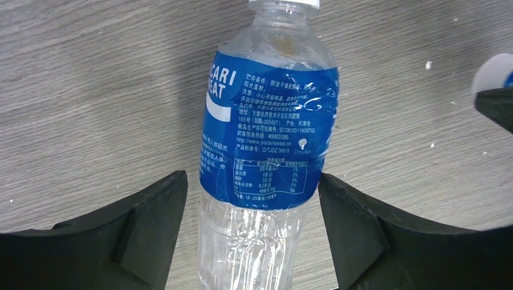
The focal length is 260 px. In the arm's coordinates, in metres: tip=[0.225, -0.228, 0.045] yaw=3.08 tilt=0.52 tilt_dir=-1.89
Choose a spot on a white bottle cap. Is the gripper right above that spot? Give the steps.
White bottle cap: at (494, 72)
Going straight down, the gripper lands at: (250, 177)
Error right in the picture ≈ 0.141 m
Error up in the picture ≈ 0.057 m
Picture right, in the arm's axes = (cos(yaw), sin(yaw)) = (cos(3.08), sin(3.08)) = (-0.998, 0.062)
Picture up, in the arm's axes = (-sin(yaw), cos(yaw)) = (-0.062, -0.998)
Move = error right × picture right + error up × picture up = 0.141 × (-0.998, 0.062) + 0.057 × (-0.062, -0.998) = (-0.144, -0.048) m
Goal = tip + move = (0.225, -0.228) + (-0.144, -0.048) = (0.081, -0.276) m
Distance to move = √((-0.144)² + (-0.048)²) = 0.152 m
Lined up (within 0.02 m)? 0.152 ≥ 0.02, so no
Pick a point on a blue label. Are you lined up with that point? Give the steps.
Blue label: at (271, 106)
Going straight down, the gripper lands at: (250, 177)
Error right in the picture ≈ 0.005 m
Error up in the picture ≈ 0.047 m
Picture right, in the arm's axes = (cos(yaw), sin(yaw)) = (cos(3.08), sin(3.08)) = (-0.998, 0.062)
Picture up, in the arm's axes = (-sin(yaw), cos(yaw)) = (-0.062, -0.998)
Move = error right × picture right + error up × picture up = 0.005 × (-0.998, 0.062) + 0.047 × (-0.062, -0.998) = (-0.008, -0.047) m
Goal = tip + move = (0.225, -0.228) + (-0.008, -0.047) = (0.217, -0.275) m
Distance to move = √((-0.008)² + (-0.047)²) = 0.048 m
Lined up (within 0.02 m)? 0.048 ≥ 0.02, so no
